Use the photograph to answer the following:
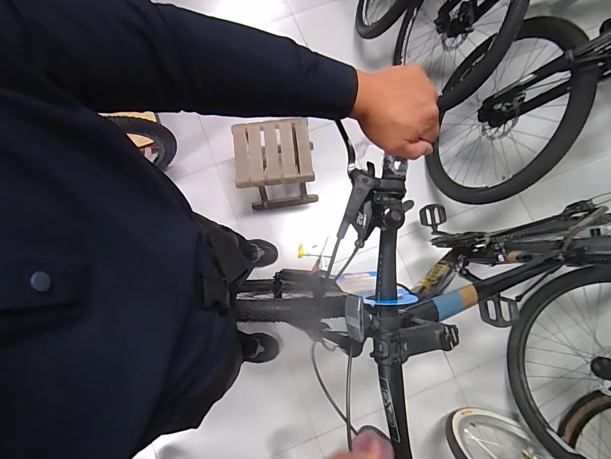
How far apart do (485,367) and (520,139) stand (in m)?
0.872

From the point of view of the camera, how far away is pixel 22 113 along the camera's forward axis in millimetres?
215

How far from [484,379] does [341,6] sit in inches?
70.96

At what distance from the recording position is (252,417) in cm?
135.4

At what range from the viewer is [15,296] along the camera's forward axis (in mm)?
195

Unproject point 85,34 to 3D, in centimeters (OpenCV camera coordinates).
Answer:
(-17.0, -15.1, 26.3)

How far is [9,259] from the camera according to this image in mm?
199

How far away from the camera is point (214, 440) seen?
4.426 ft

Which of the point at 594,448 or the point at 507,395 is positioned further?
the point at 507,395

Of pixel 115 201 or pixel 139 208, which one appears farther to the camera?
pixel 139 208

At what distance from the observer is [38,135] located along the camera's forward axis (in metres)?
0.222

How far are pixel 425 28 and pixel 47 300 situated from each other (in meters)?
1.575

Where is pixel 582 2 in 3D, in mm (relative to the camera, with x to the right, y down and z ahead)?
(1294, -1056, 1588)

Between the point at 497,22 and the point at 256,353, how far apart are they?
4.661 feet

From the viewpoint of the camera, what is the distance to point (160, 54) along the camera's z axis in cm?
32.7

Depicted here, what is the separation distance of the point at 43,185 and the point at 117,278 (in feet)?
0.292

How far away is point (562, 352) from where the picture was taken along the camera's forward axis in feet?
3.945

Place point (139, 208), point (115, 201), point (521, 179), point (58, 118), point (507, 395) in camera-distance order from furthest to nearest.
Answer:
point (507, 395), point (521, 179), point (139, 208), point (115, 201), point (58, 118)

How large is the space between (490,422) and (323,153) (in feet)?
4.077

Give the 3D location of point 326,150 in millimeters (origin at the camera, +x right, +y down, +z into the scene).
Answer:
(91, -345, 1496)

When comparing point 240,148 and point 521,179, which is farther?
point 240,148

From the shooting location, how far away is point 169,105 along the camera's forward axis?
1.192 feet

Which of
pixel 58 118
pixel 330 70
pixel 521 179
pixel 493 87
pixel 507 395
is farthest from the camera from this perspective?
pixel 507 395
